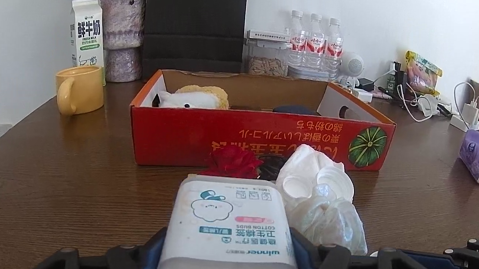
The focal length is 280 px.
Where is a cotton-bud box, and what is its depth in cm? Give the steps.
Pixel: (227, 233)
Opposite edges: (163, 244), (292, 246)
Apparent size = √((292 − 163)² + (246 − 244)²) = 129 px
True size ≈ 5.6 cm
Distance from the camera = focal length × true size / apparent size = 280 × 5.6 / 129 = 12.2 cm
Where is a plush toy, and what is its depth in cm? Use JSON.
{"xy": [190, 98], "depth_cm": 35.5}
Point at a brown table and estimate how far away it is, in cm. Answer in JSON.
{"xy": [47, 184], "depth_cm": 26.0}
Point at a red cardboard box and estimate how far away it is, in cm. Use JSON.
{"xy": [260, 144], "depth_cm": 30.5}
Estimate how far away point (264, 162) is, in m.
0.289
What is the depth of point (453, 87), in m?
0.861
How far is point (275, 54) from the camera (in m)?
0.671
